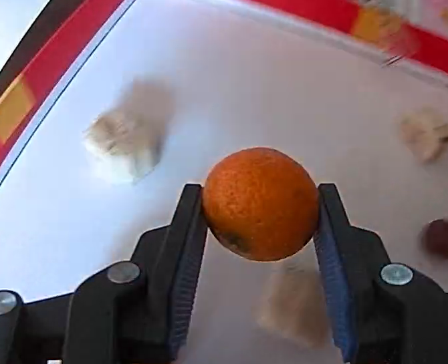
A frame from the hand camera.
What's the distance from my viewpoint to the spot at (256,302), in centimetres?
About 14.6 centimetres.
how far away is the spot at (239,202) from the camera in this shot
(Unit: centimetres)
The spot at (239,202) sits about 9.7 centimetres away.
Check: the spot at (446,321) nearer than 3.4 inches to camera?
Yes
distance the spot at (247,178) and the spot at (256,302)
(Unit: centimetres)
Somewhere around 6.5 centimetres.
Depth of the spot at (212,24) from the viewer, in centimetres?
That's 20.4 centimetres.
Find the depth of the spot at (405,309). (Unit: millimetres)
About 66 millimetres from the camera.
